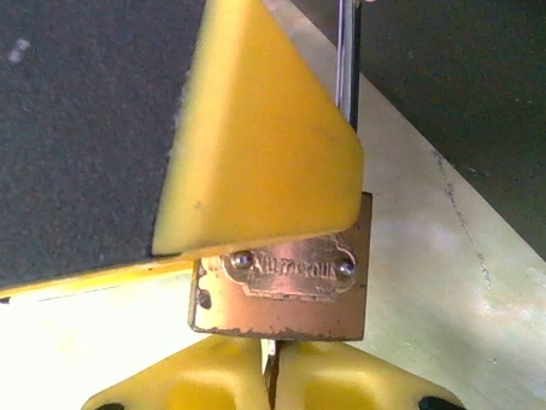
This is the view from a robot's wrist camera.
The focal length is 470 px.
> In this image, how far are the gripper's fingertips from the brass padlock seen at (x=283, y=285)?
Roughly 27 mm.
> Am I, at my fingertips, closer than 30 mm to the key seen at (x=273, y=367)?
Yep.
